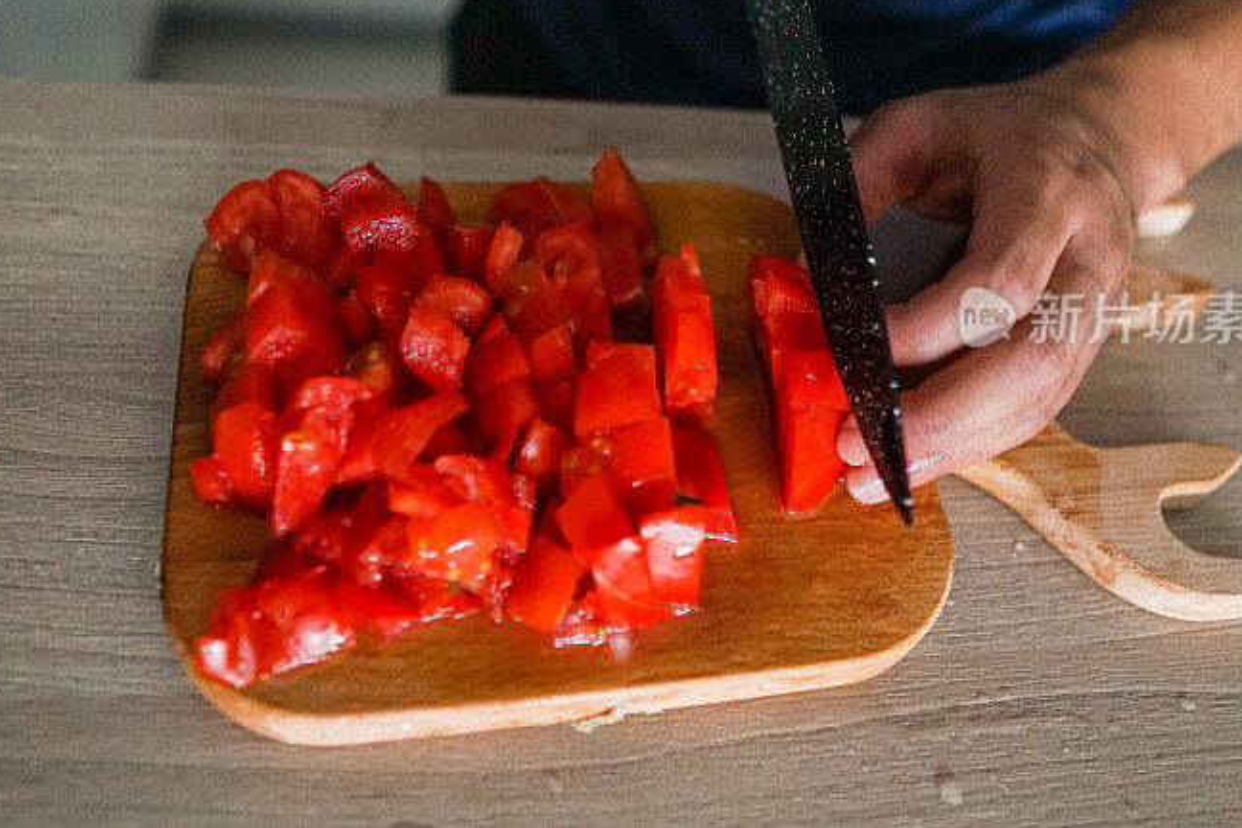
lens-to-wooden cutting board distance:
41 cm
